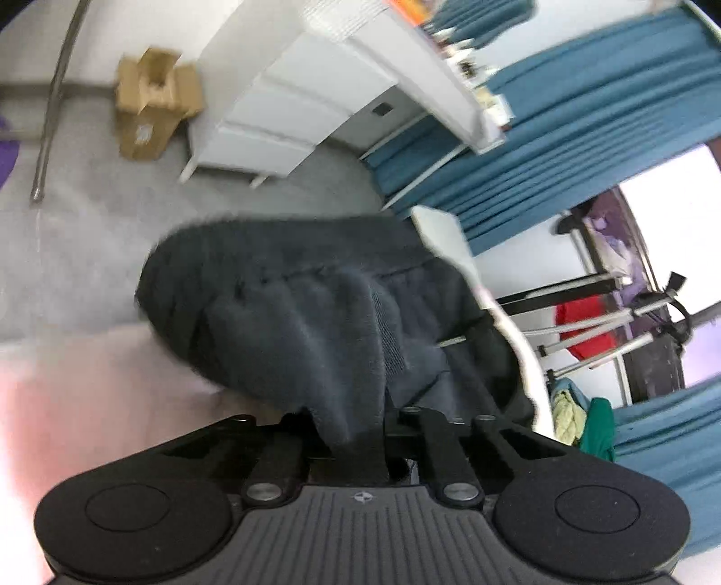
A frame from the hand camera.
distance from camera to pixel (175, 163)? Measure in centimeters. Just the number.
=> 90
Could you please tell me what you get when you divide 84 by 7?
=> Dividing 84 by 7 gives 12.
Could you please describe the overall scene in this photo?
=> The view is tilted and shows a room with a grey floor, blue curtains and white furniture. A gripper at the bottom edge is holding a piece of dark grey fabric over a pale surface. Various items, including some coloured cloths, can be seen in the background.
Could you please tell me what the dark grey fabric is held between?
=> The jaws of the gripper
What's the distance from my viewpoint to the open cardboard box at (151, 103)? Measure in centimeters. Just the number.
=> 64
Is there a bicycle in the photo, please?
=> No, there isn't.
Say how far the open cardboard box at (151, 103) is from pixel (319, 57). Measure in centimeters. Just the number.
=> 48
